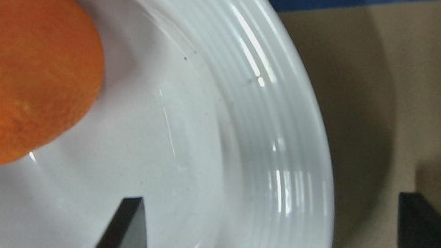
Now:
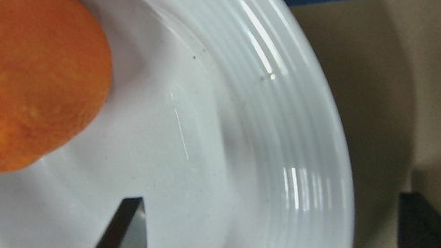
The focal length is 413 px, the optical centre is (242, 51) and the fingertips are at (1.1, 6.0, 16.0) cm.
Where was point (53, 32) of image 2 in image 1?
[47, 29]
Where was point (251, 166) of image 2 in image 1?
[236, 165]
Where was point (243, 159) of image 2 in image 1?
[229, 158]
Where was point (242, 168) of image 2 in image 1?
[228, 167]
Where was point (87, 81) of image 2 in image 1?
[79, 78]
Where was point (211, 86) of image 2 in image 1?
[200, 87]
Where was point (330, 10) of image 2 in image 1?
[318, 17]
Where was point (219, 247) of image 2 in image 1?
[204, 245]
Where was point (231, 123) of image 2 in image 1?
[219, 123]
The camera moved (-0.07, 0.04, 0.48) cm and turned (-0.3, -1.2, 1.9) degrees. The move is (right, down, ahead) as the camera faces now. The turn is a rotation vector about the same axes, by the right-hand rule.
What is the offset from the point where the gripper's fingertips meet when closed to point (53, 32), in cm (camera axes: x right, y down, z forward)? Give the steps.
Same point in image 1: (47, 29)
Lens distortion: small
Corrected for the turn = (47, 29) rotated by (0.3, 1.2, -1.9) degrees = (57, 33)
Shift in x = 57 − 53 = 4 px, too small to triangulate
Depth ≈ 14.0 cm
Right of the camera = (x − centre x) × depth ÷ focal length = (53 − 242) × 14.0 ÷ 413 = -6.4 cm
Down from the camera = (y − centre y) × depth ÷ focal length = (32 − 51) × 14.0 ÷ 413 = -0.6 cm
Offset = (right, down, depth) − fingertips = (-6.4, -0.6, 14.0) − (1.1, 6.0, 16.0) = (-7.5, -6.6, -2.0) cm
Would the fingertips close on that exact spot? no
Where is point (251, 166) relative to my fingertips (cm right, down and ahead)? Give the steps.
Same point in image 1: (236, 165)
Lens distortion: small
Corrected for the turn = (236, 165) rotated by (0.3, 1.2, -1.9) degrees = (248, 163)
Shift in x = 248 − 251 = -3 px, too small to triangulate
Depth ≈ 14.7 cm
Right of the camera = (x − centre x) × depth ÷ focal length = (251 − 242) × 14.7 ÷ 413 = 0.3 cm
Down from the camera = (y − centre y) × depth ÷ focal length = (166 − 51) × 14.7 ÷ 413 = 4.1 cm
Offset = (right, down, depth) − fingertips = (0.3, 4.1, 14.7) − (1.1, 6.0, 16.0) = (-0.8, -1.9, -1.3) cm
Would the fingertips close on that exact spot? no
